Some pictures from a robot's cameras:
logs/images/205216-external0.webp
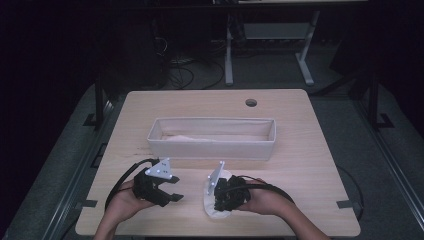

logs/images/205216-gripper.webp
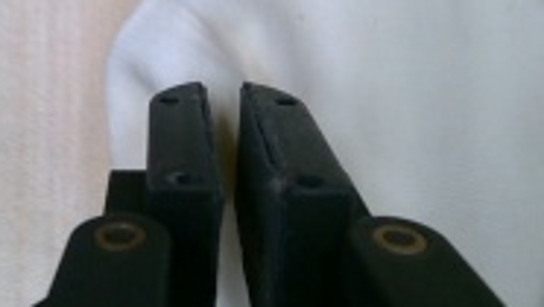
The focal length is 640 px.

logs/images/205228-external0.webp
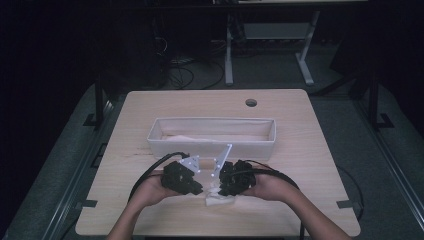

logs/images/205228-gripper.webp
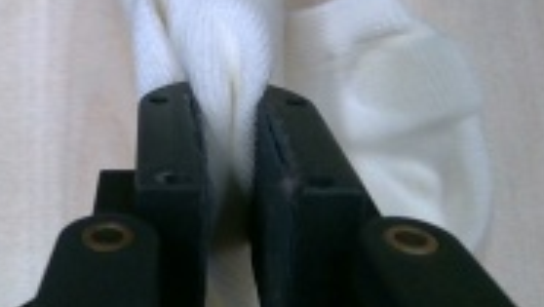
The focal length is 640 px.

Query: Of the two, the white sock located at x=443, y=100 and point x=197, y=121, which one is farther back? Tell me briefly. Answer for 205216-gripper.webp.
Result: Farther: the white sock located at x=443, y=100
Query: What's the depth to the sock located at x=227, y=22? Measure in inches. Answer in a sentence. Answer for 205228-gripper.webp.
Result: Its depth is about 3.6 inches.
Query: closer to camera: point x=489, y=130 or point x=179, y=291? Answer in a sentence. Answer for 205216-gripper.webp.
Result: It looks like point x=179, y=291 is nearer.
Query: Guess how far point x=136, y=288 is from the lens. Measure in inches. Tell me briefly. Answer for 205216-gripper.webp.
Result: Roughly 2.4 inches from the viewpoint.
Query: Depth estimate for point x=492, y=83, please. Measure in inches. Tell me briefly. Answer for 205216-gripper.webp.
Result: Somewhere near 5.7 inches.
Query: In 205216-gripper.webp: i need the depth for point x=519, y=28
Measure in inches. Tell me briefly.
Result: Around 5.7 inches.
